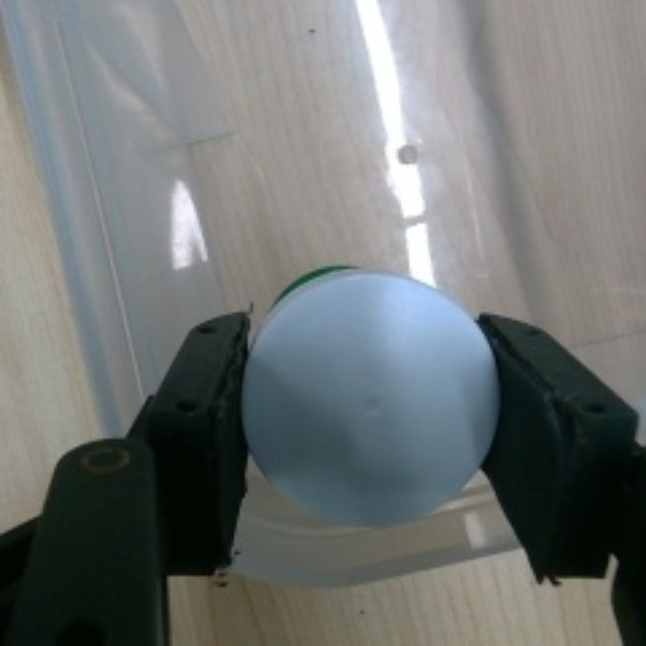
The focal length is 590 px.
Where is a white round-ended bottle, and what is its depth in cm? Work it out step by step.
Position in the image: (367, 397)
Opposite edges: (371, 270), (371, 526)
Size in pixels = 526 - 270 = 256 px
Real size ≈ 3.8 cm
Distance from the camera = focal length · real size / size in pixels = 590 · 3.8 / 256 = 8.8 cm
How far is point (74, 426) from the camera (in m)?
0.192
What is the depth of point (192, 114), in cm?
18.4
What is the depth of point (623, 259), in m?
0.188
